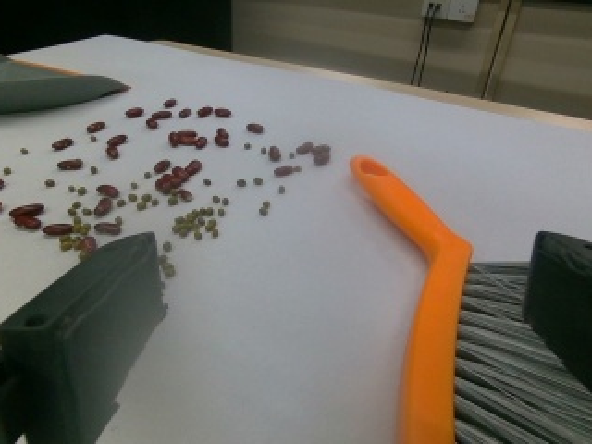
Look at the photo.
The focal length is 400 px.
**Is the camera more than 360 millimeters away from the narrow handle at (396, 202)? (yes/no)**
No

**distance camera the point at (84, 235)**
217 millimeters

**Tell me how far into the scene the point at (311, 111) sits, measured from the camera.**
372 millimeters

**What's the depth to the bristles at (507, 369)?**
149 millimeters

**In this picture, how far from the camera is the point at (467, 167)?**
291 millimeters

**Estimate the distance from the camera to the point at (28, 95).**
349 millimeters

